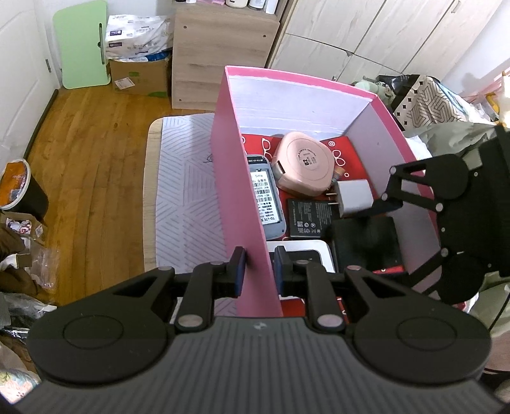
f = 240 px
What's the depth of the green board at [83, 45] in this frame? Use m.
0.837 m.

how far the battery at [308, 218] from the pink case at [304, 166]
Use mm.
60 mm.

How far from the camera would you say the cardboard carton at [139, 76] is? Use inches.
41.1 in.

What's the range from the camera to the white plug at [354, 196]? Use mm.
260 mm.

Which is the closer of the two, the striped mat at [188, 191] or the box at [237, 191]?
The box.

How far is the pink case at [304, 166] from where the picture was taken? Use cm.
26.8 cm.

